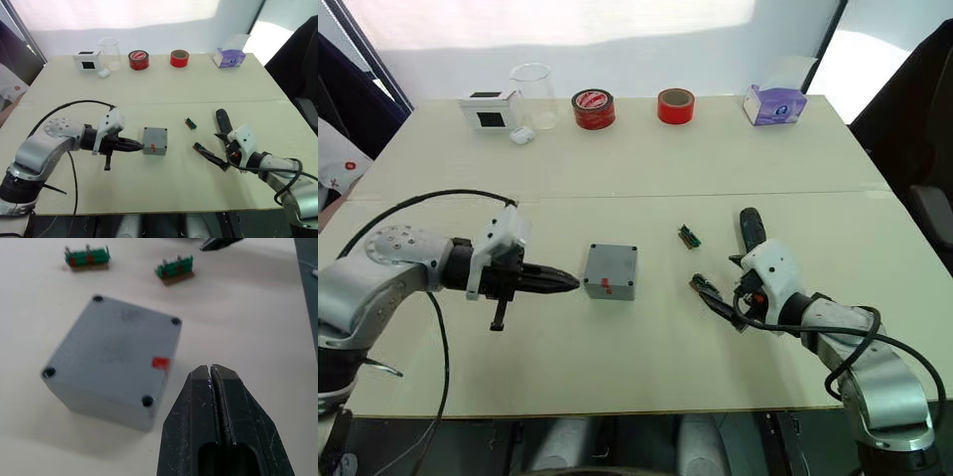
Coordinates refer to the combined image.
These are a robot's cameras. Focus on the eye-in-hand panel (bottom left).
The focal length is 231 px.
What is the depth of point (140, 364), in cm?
14.4
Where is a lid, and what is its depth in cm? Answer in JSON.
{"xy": [114, 343], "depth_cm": 15.0}
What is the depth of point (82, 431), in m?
0.169
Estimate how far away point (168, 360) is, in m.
0.149
